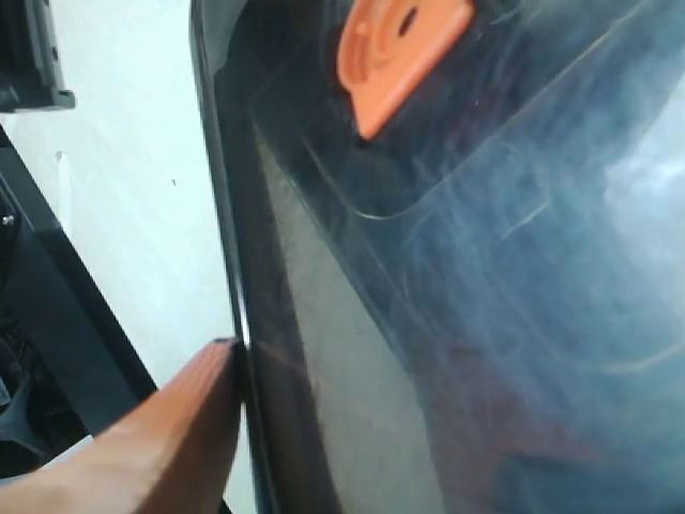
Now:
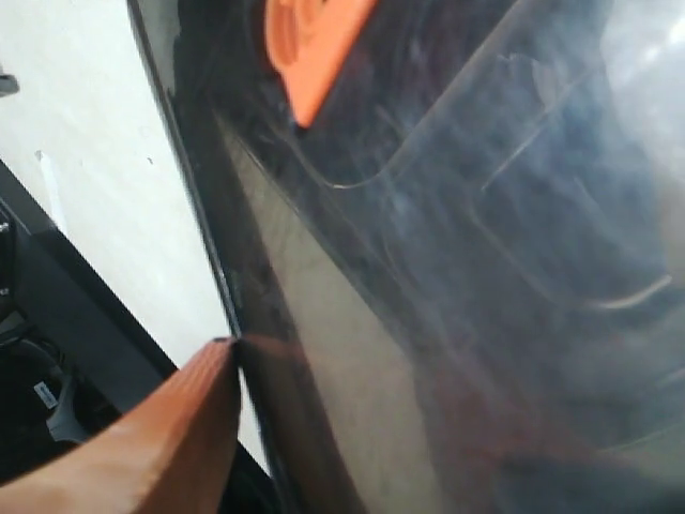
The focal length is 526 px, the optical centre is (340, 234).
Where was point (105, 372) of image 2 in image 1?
[79, 380]
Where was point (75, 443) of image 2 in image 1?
[21, 444]
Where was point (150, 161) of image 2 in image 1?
[174, 182]
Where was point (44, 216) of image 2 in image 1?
[51, 216]
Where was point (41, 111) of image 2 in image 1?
[71, 115]
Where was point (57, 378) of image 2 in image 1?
[15, 375]
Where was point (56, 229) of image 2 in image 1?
[60, 230]
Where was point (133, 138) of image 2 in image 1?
[161, 158]
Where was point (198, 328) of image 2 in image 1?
[188, 351]
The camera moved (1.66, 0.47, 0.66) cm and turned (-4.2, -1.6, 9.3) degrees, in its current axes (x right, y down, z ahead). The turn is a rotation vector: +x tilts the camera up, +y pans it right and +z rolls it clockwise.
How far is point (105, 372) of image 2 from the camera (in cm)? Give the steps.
Same point in image 1: (79, 380)
Lens distortion: small
With the camera's turn undone = (79, 380) rotated by (4.2, 1.6, -9.3) degrees = (125, 375)
Disparity in x = 125 − 105 = 20 px
Pixels from centre = 125 − 340 = -215 px
Depth = (focal length × move right − pixels from centre × move ahead) / disparity = (526 × 1.66 − (-215) × 0.66) / 20 = (873.16 − (-141.9)) / 20 = 1015.06 / 20 = 50.8 cm
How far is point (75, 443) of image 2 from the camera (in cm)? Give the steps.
Same point in image 1: (21, 444)
Lens distortion: small
With the camera's turn undone = (21, 444) rotated by (4.2, 1.6, -9.3) degrees = (83, 443)
Disparity in x = 83 − 75 = 8 px, too small to triangulate
Estimated depth ≈ 143.7 cm
